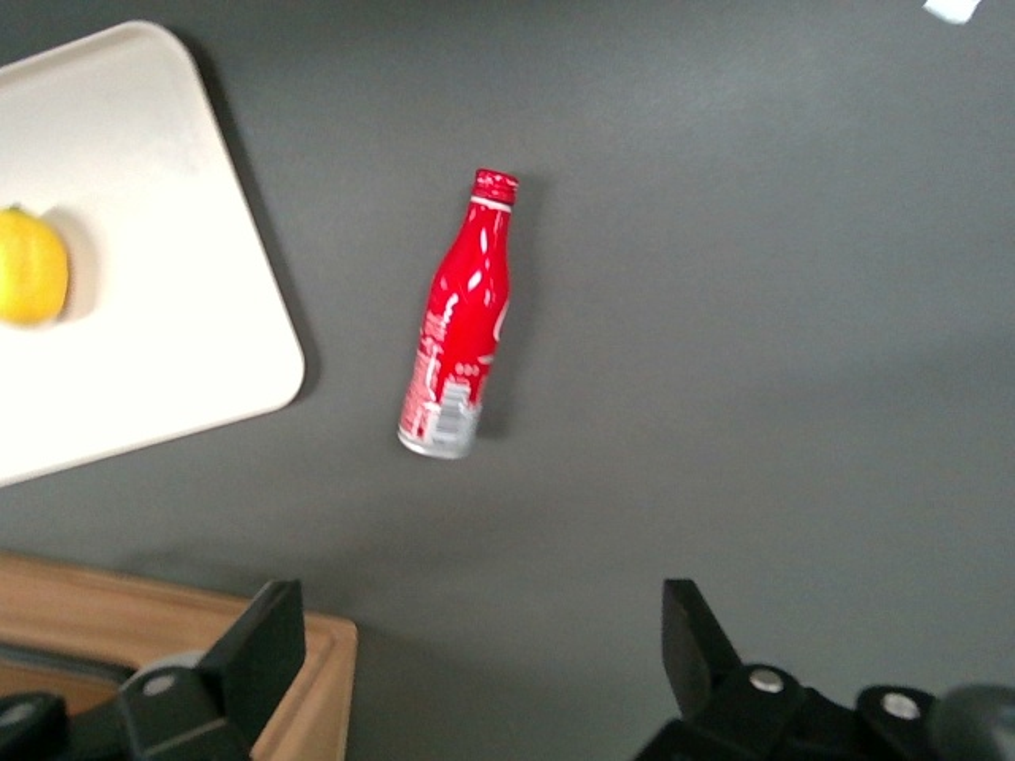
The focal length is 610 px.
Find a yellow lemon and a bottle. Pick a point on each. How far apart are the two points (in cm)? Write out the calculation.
Yellow lemon: pixel (34, 252), depth ≈ 40.3 cm
Bottle: pixel (467, 305), depth ≈ 38.3 cm
Gap in the image plane ≈ 29.3 cm
Depth gap = 40.3 − 38.3 = 2.0 cm
Distance = √(gap in the image plane² + depth gap²) = √(29.3² + 2.0²) = 29.4 cm
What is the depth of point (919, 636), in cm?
47.3
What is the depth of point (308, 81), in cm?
40.1
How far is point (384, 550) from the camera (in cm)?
48.0
